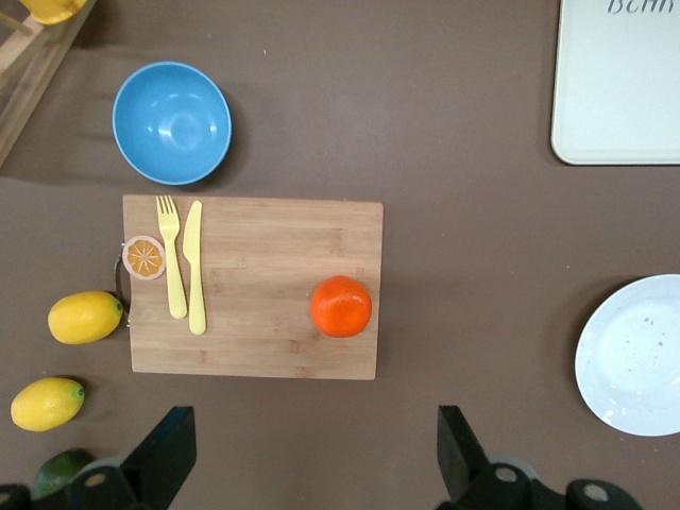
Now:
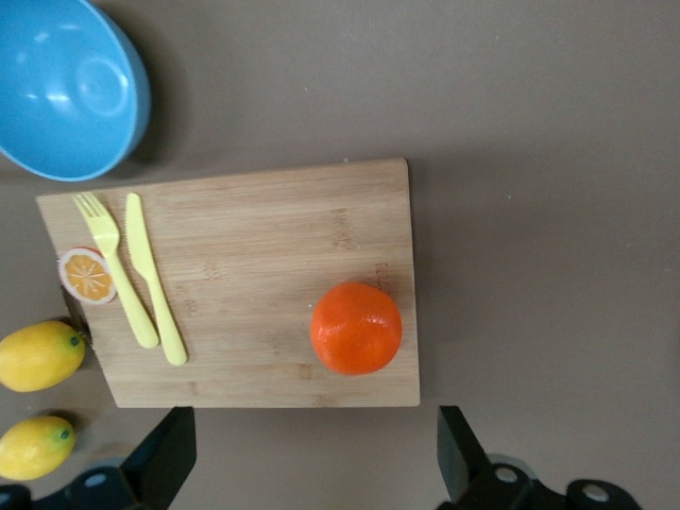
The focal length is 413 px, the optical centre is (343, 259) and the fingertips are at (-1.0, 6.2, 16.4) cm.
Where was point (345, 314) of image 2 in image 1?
[338, 291]
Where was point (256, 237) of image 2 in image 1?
[278, 241]
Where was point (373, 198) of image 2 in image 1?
[360, 223]
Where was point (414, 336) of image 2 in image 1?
[376, 323]
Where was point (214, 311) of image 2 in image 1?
[235, 293]
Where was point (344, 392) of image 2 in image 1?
[321, 365]
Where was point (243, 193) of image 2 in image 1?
[276, 211]
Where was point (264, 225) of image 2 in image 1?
[285, 234]
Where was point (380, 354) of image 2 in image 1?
[357, 323]
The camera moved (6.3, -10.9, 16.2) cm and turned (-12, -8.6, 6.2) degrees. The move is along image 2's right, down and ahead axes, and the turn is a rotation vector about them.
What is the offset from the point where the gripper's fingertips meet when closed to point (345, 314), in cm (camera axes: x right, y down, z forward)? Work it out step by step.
In image 1: (338, 291)
Lens distortion: small
With the camera's turn undone = (338, 291) rotated by (12, 8.6, -6.2) degrees = (399, 201)
Shift in y = 201 - 314 = -113 px
Pixels from centre = 201 - 259 = -58 px
Depth = (focal length * move down - pixels from centre * move ahead) / shift = (413 * (-10.9) - (-58) * 16.2) / (-113) = (-4501.7 - (-939.6)) / (-113) = -3562.1 / (-113) = 31.5 cm
Right of the camera = (x - centre x) * depth / focal length = (345 - 343) * 31.5 / 413 = 0.2 cm
Down from the camera = (y - centre y) * depth / focal length = (314 - 259) * 31.5 / 413 = 4.2 cm
From the fingertips = (right, down, depth) - fingertips = (0.2, 4.2, 31.5) - (-1.0, 6.2, 16.4) = (1.2, -2.0, 15.1) cm
Between the fingers? no
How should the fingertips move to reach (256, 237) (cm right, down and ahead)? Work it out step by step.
In image 1: (278, 241)
Lens distortion: small
With the camera's turn undone = (278, 241) rotated by (12, 8.6, -6.2) degrees = (333, 157)
Shift in y = 157 - 237 = -80 px
Pixels from centre = 157 - 259 = -102 px
Depth = (focal length * move down - pixels from centre * move ahead) / shift = (413 * (-10.9) - (-102) * 16.2) / (-80) = (-4501.7 - (-1652.4)) / (-80) = -2849.3 / (-80) = 35.6 cm
Right of the camera = (x - centre x) * depth / focal length = (256 - 343) * 35.6 / 413 = -7.5 cm
Down from the camera = (y - centre y) * depth / focal length = (237 - 259) * 35.6 / 413 = -1.9 cm
From the fingertips = (right, down, depth) - fingertips = (-7.5, -1.9, 35.6) - (-1.0, 6.2, 16.4) = (-6.5, -8.1, 19.2) cm
Between the fingers? no
